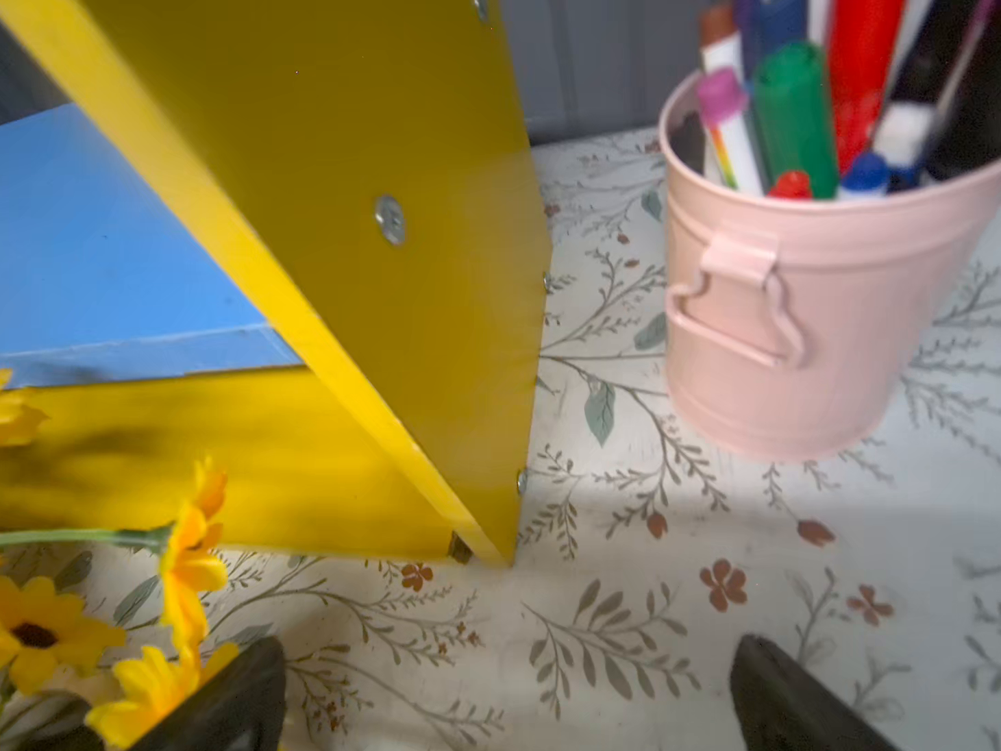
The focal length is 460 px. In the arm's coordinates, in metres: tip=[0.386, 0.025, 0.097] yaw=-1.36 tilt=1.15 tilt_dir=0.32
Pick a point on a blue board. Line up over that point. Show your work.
Blue board: pixel (44, 271)
Spot straight below the gripper: (578, 721)
Gap right in the picture ~ -0.154 m
Gap up in the picture ~ 0.109 m
Picture right, in the arm's axes = (cos(yaw), sin(yaw)) = (cos(-1.36), sin(-1.36)) = (0.209, -0.978)
Picture up, in the arm's axes = (-sin(yaw), cos(yaw)) = (0.978, 0.209)
Move = gap right * picture right + gap up * picture up = -0.154 * (0.209, -0.978) + 0.109 * (0.978, 0.209) = (0.074, 0.173) m
Target = tip + move = (0.386, 0.025) + (0.074, 0.173) = (0.460, 0.198) m
Length of the move = sqrt(0.074**2 + 0.173**2) = 0.188 m
Lined up before the move (within 0.02 m)? 0.188 >= 0.02, so no
